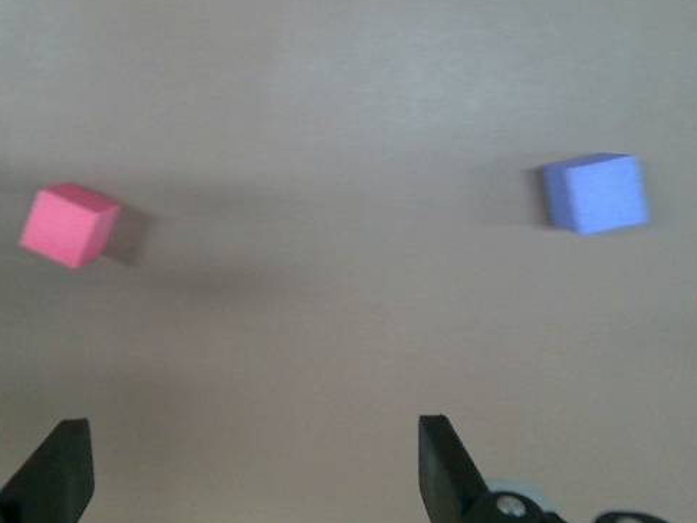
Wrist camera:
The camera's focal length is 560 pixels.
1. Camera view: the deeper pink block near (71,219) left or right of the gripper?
Left
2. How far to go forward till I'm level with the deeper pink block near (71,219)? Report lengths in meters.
0.365m
